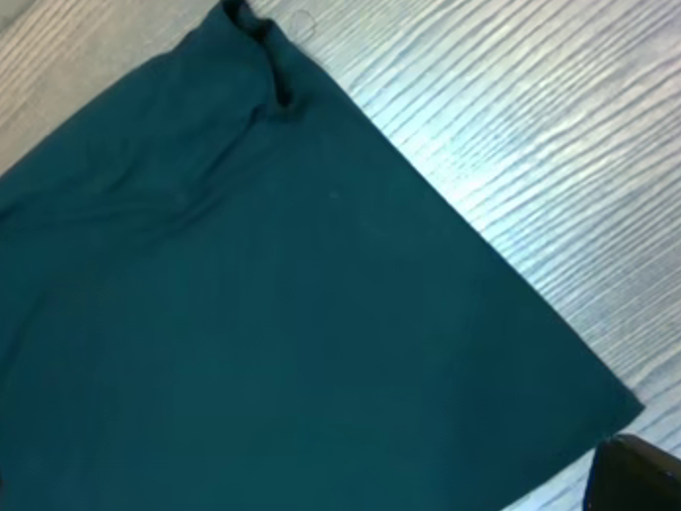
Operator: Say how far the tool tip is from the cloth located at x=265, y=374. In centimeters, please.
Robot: The cloth located at x=265, y=374 sits 39.8 cm from the gripper's fingertips.
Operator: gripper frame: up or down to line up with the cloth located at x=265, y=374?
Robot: In the end effector's frame, pointing straight at the cloth located at x=265, y=374 requires the gripper to move down.
